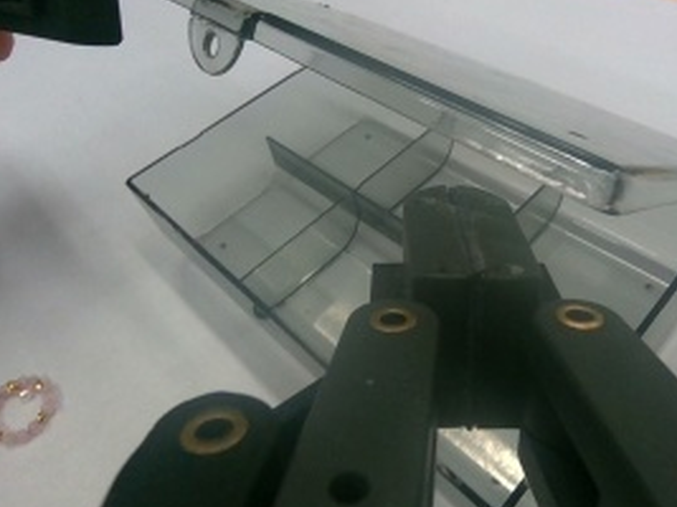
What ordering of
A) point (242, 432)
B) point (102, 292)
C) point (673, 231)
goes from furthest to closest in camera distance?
point (102, 292)
point (673, 231)
point (242, 432)

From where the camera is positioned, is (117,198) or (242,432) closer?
(242,432)

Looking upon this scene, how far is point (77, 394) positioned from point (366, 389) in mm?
195

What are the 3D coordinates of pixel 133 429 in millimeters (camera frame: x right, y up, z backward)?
(-71, -62, -206)

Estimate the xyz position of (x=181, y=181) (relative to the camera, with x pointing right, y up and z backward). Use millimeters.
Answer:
(-64, 30, -238)

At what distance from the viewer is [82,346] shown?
238mm

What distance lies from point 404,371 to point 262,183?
0.703 ft

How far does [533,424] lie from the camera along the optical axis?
0.076 meters

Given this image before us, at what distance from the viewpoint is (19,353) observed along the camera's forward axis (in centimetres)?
24.3

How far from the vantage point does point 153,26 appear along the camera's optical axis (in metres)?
0.417

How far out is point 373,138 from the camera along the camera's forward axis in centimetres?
27.7

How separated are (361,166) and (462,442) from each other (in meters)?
0.143

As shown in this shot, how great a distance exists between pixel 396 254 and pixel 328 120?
0.088 meters

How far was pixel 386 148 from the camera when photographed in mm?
272

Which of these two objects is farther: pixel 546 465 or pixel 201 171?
pixel 201 171

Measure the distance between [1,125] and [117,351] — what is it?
0.715 ft

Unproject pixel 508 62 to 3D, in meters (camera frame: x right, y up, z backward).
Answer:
(0.095, 0.107, -0.295)

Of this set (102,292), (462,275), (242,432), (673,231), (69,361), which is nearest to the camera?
(242,432)

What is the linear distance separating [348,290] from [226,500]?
0.171 meters

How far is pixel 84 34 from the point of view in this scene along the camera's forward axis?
17.5 cm

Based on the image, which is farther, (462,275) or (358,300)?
(358,300)

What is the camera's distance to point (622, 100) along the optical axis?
9.99 inches

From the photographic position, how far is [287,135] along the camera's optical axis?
0.862 ft
